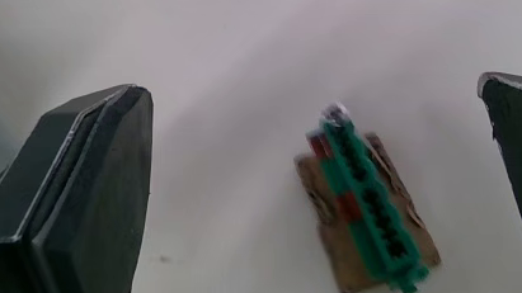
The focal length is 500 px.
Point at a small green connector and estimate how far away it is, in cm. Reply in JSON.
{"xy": [386, 247], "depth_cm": 12.5}
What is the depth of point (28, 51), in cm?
19.0
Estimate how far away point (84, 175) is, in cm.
6.4
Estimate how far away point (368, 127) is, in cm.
15.8
